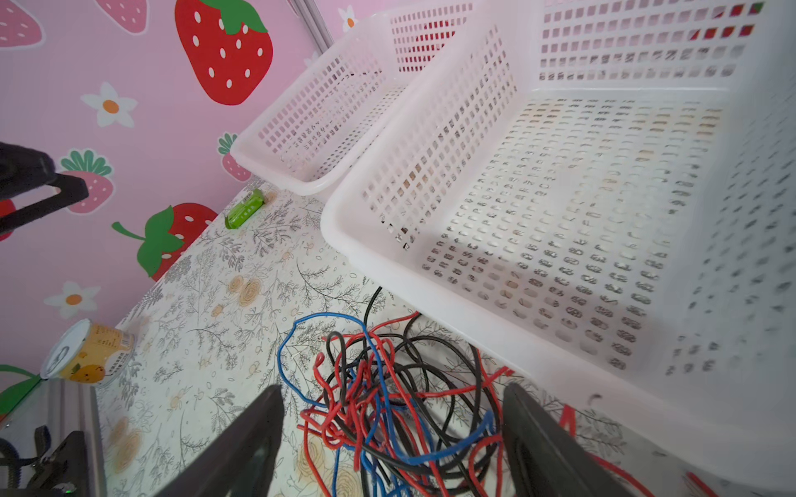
Q1. The gripper needs to line up with the white basket at (568, 202); what side-to-side move does that take, in centimetres? Roughly is fine. Format: JSON Count right as positive.
A1. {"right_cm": 16}

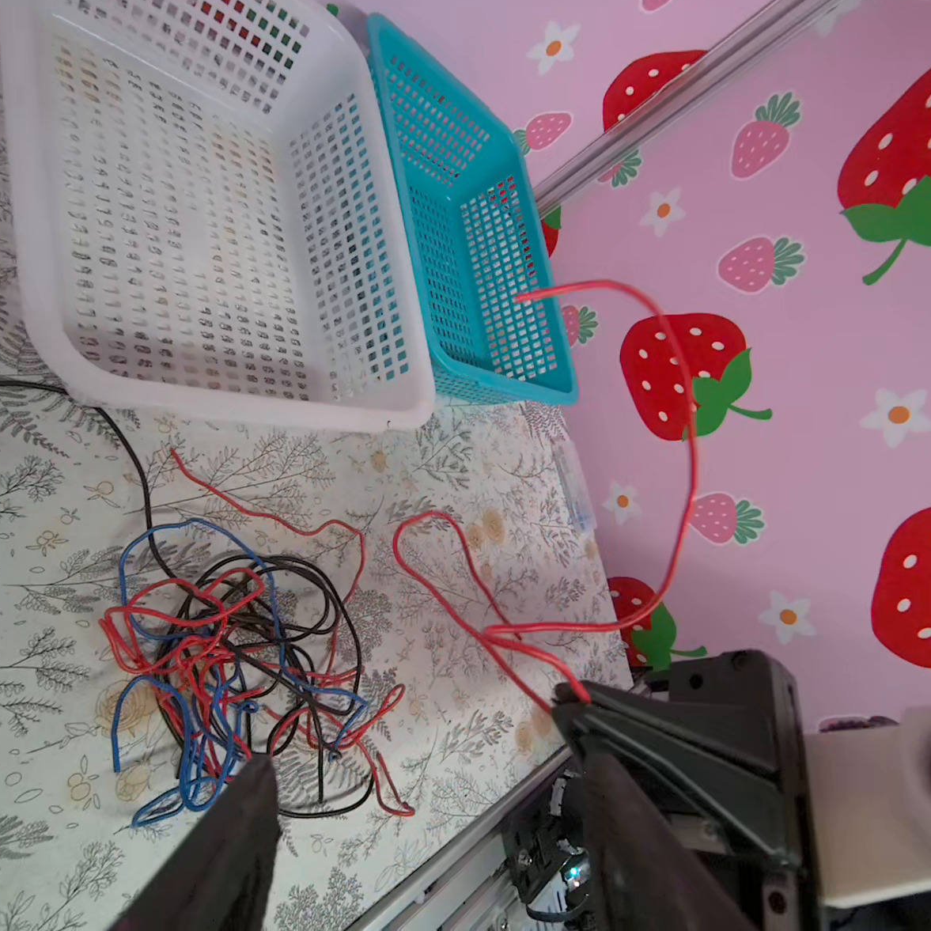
Q2. The gripper needs to line up with the white basket at (216, 276); what side-to-side move does that take, in centimetres? Roughly is fine. Format: JSON Positive means right.
A2. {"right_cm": -17}

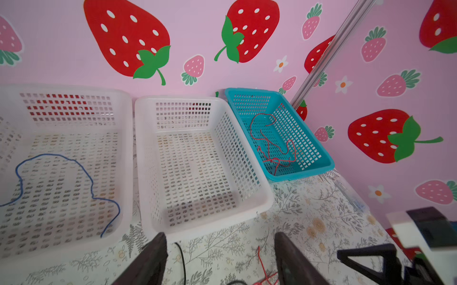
Q3. The gripper needs to line up with the white basket at (203, 184); what side-to-side move does that take, in centimetres? Roughly is fine. Format: JSON Positive means right.
A3. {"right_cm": -4}

